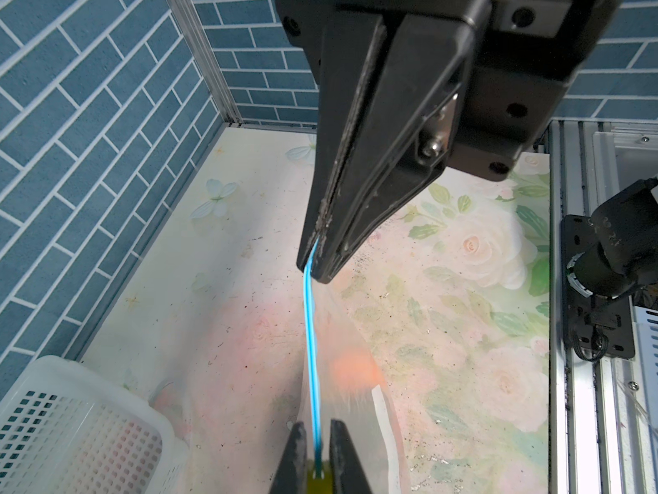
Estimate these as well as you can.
Operator: How far away from the viewer does the point at (168, 348) sit? Round it.
Robot: Approx. 45 cm.
Operator: Looking at this photo, what's the depth of the point at (178, 133)? Round it.
Robot: Approx. 64 cm.
Operator: Depth to the point at (93, 440), please. Round it.
Robot: Approx. 38 cm.
Operator: Camera-to-point at (586, 287) range? Round it.
Robot: Approx. 39 cm.
Operator: Which is the more distant of the point at (83, 308) and the point at (171, 61)?
Robot: The point at (171, 61).
Operator: The point at (128, 23) is how far from the camera? Round it.
Robot: Approx. 51 cm.
Operator: How far off is the point at (178, 133) from the point at (586, 287)? Round it.
Robot: Approx. 79 cm.
